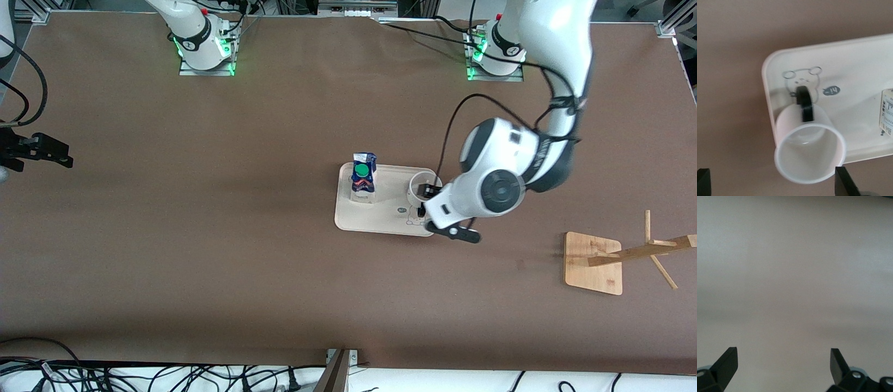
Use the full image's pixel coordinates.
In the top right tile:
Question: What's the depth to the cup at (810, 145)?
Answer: about 37.3 centimetres

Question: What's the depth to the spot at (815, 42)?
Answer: about 31.7 centimetres

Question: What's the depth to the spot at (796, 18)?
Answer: about 30.1 centimetres

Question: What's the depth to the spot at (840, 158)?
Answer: about 30.3 centimetres

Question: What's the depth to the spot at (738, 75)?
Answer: about 31.9 centimetres

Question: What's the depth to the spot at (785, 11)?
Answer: about 29.6 centimetres

